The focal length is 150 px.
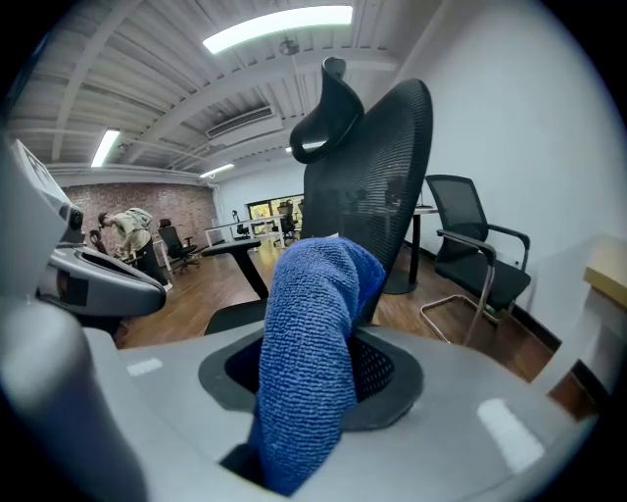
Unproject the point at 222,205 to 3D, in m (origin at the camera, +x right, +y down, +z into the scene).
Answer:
(-3.429, -1.648, 5.264)

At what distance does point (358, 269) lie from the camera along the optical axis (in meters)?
0.093

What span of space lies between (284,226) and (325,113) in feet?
11.220

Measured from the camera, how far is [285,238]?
3.810 metres

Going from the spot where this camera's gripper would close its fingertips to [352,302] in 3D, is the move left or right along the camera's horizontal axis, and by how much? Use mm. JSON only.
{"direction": "right", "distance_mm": 31}

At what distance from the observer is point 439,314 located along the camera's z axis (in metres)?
0.840

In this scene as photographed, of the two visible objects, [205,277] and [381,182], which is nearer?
[381,182]

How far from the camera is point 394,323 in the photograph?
0.890 m

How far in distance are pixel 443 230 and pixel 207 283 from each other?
2.722 meters

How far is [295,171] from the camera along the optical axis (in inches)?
185.75

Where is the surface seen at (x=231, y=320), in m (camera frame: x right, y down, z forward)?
(-0.306, 0.287, 0.508)

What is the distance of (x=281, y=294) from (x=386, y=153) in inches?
9.31

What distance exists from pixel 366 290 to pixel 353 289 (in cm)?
2.3

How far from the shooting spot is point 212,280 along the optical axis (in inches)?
81.49

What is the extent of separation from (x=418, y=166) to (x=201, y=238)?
19.462ft

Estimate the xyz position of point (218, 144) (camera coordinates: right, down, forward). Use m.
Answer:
(-2.042, -2.310, 2.634)

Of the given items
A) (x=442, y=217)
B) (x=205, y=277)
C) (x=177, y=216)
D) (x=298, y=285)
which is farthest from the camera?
(x=177, y=216)

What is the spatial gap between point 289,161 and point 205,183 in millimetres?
3214

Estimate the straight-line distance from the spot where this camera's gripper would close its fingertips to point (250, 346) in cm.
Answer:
5.0

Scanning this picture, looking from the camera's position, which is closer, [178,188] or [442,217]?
[442,217]

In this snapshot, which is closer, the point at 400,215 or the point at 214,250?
the point at 400,215

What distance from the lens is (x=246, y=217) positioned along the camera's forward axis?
5408 millimetres

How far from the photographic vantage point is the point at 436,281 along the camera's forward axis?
1217 millimetres

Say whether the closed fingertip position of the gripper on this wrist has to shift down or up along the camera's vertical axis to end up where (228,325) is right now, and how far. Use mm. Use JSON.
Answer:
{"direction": "down", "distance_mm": 244}

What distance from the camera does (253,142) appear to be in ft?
10.326

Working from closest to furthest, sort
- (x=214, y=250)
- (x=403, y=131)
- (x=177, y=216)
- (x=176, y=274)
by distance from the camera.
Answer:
1. (x=403, y=131)
2. (x=214, y=250)
3. (x=176, y=274)
4. (x=177, y=216)

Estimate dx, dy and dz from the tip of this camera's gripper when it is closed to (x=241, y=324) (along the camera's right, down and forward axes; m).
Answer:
(-0.245, 0.233, 0.379)
